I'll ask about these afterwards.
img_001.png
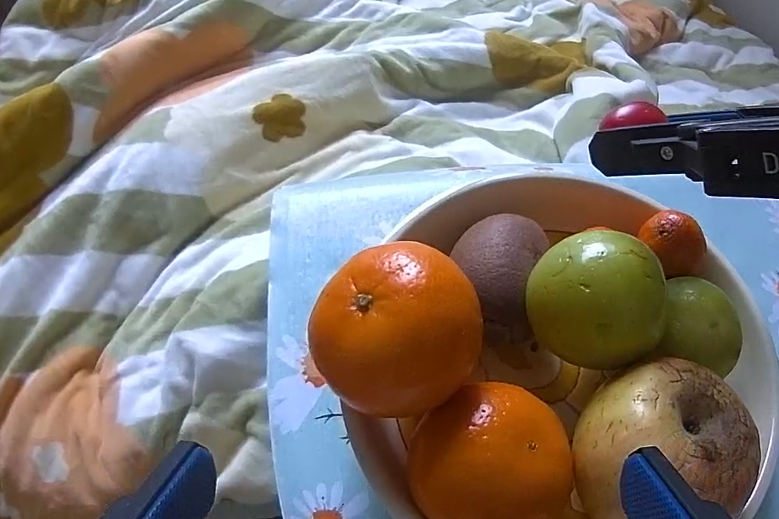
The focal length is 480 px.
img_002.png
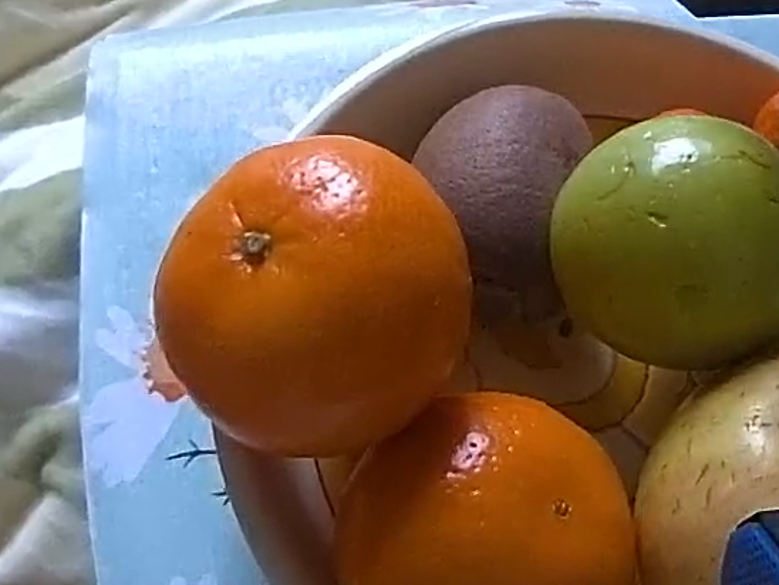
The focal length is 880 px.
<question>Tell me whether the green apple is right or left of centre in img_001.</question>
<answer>right</answer>
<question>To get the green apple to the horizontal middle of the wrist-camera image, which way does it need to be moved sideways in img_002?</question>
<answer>left</answer>
